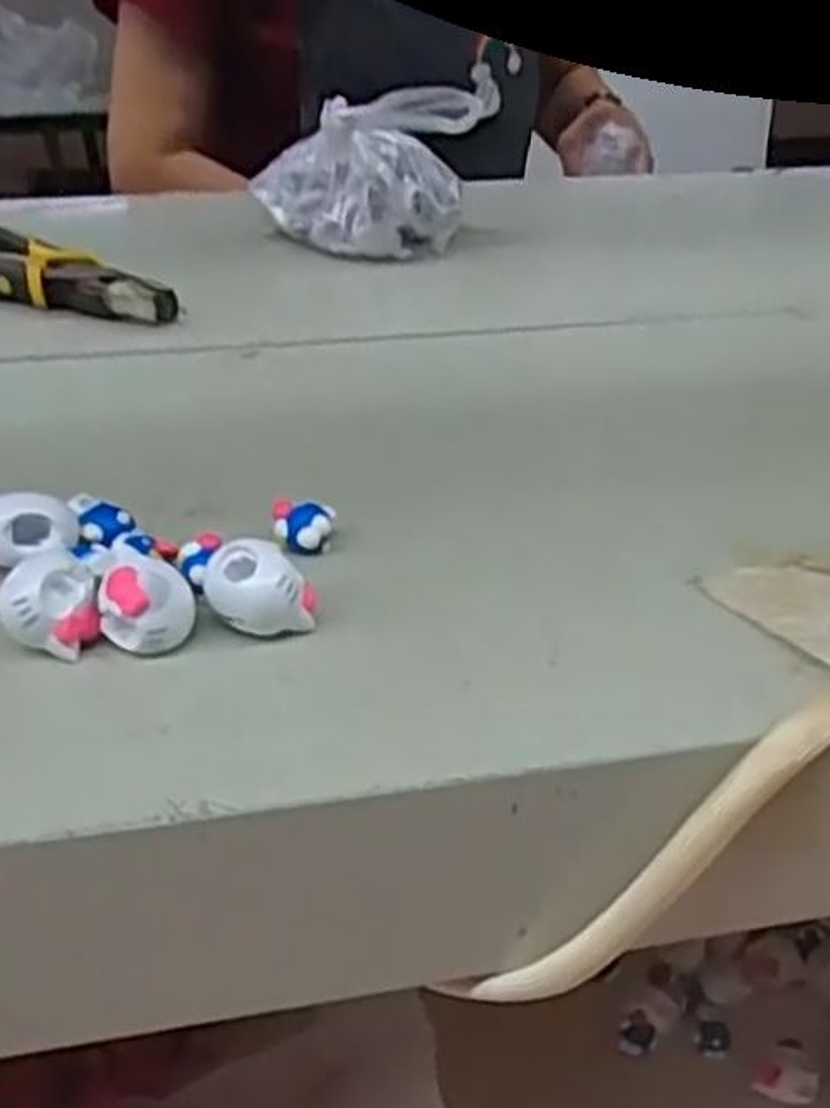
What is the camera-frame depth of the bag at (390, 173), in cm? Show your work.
Opposite edges: (259, 173), (490, 118)
True size parallel to the image plane ≈ 12.7 cm
Size in pixels = √((490 - 259)² + (173 - 118)²) = 237 px
Focal length ≈ 1130 px
Depth = focal length × true size / size in pixels = 1130 × 12.7 / 237 = 60.6 cm
